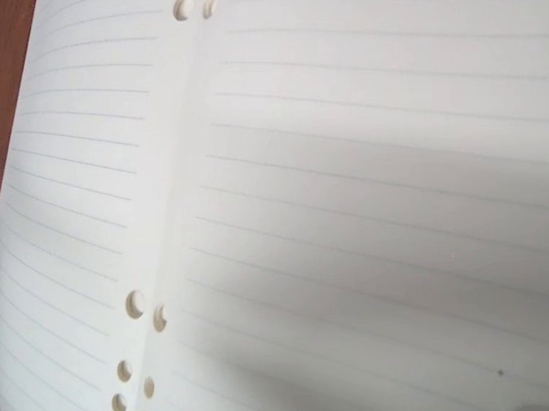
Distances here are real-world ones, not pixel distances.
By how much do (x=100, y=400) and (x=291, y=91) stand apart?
0.108 meters

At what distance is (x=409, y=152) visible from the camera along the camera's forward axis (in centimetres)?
10.9

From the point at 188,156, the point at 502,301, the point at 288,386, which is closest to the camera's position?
the point at 502,301

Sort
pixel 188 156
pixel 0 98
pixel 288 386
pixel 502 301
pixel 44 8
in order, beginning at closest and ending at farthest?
pixel 502 301, pixel 288 386, pixel 188 156, pixel 44 8, pixel 0 98

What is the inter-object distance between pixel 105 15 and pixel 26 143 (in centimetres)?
7.1

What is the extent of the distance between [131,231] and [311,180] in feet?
0.208

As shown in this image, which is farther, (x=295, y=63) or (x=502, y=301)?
(x=295, y=63)

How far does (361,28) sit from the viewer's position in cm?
11.6

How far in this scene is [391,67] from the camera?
0.112m

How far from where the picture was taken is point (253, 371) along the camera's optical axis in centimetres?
12.6

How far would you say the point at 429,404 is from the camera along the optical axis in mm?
105

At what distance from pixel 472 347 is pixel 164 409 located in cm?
8.7

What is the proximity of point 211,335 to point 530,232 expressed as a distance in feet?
0.268

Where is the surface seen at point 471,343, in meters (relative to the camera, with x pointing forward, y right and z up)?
(0.101, 0.041, -0.027)

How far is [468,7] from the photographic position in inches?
4.06

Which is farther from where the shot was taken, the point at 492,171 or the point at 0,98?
the point at 0,98

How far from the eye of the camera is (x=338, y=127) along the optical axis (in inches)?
4.66

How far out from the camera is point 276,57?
12.9cm

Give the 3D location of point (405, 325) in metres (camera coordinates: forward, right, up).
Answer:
(0.108, 0.029, -0.025)

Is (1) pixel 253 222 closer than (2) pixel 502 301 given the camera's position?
No

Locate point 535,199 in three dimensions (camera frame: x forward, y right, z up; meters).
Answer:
(0.096, 0.052, 0.001)

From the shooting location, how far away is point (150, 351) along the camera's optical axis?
14.4 centimetres
